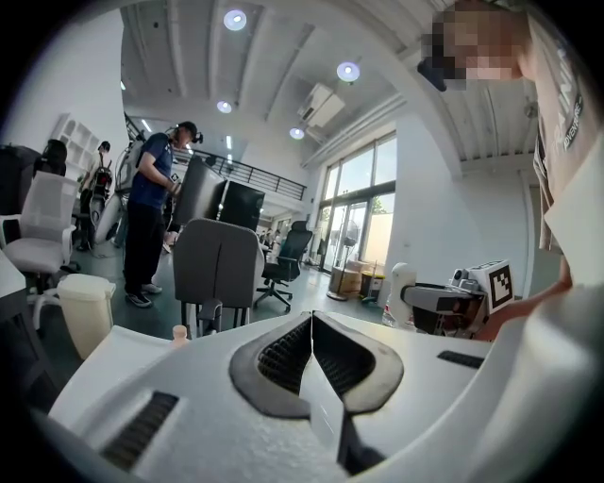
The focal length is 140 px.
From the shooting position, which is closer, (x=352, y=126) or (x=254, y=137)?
(x=352, y=126)

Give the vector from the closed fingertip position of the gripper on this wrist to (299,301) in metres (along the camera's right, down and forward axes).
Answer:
(-0.092, 0.795, 1.820)

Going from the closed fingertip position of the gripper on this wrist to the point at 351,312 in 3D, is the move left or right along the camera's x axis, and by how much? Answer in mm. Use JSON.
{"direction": "right", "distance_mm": 645}

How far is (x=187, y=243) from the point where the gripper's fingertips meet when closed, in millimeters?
611

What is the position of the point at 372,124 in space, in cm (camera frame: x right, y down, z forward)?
(187.9, -332.5, 313.8)

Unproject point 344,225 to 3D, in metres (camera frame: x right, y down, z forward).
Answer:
(1.174, -0.468, 4.163)

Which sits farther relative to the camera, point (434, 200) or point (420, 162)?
point (420, 162)

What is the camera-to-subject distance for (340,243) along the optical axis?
420.1cm

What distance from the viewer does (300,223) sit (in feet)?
6.265

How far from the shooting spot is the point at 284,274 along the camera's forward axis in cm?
156.9

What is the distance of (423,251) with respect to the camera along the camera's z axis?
6.450 feet

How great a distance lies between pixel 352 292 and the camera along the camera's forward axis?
2.787 m

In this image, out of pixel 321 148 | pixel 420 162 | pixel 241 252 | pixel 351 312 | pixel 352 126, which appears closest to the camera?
pixel 241 252

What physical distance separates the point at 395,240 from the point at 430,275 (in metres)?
0.903

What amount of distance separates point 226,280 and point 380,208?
3540 mm

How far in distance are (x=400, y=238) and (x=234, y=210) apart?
267.7cm

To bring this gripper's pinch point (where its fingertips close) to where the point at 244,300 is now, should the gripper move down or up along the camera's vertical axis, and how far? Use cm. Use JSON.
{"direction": "down", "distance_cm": 24.1}

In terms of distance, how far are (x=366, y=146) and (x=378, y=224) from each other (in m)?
2.680

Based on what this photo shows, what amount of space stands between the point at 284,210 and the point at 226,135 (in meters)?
4.319

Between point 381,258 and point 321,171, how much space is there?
413.6 cm

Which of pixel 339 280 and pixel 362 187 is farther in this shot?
pixel 362 187

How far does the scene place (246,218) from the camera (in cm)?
121.3

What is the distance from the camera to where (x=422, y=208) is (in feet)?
6.759

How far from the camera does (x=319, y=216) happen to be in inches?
211.96

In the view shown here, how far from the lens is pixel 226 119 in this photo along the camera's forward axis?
4505 millimetres

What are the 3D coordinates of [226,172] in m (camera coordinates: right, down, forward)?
(-3.304, -2.927, 5.222)

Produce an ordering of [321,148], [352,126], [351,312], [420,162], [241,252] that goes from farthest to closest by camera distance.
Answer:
[321,148]
[352,126]
[420,162]
[351,312]
[241,252]
